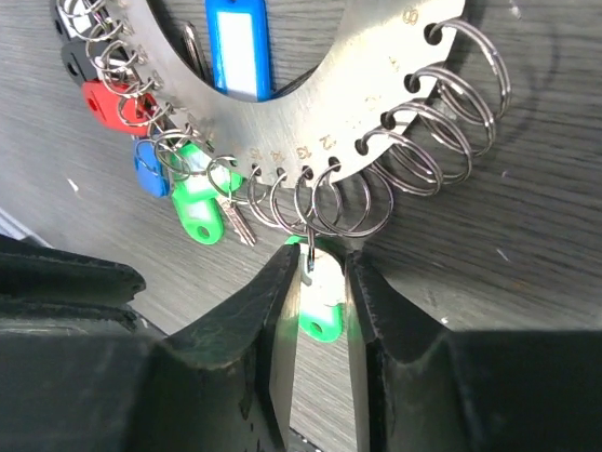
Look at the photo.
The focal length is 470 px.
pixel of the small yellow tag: Not found
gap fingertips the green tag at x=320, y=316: 1.2 in
